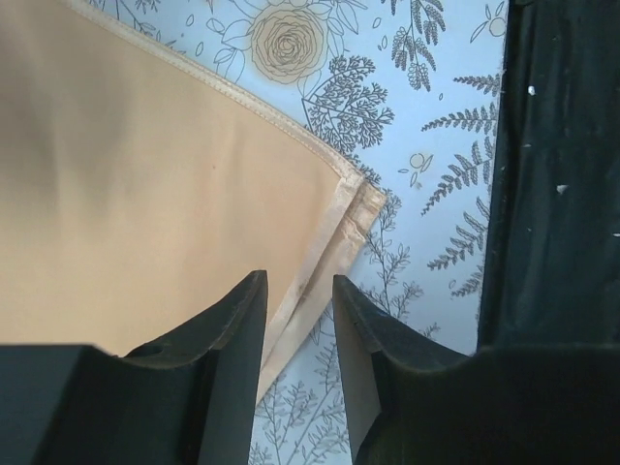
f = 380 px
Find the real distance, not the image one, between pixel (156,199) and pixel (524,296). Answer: approximately 20.7 cm
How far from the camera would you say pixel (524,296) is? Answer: approximately 19.8 cm
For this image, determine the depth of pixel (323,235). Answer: approximately 20.5 cm
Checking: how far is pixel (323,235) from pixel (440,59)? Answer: approximately 10.6 cm
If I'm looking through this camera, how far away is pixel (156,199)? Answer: approximately 21.4 cm
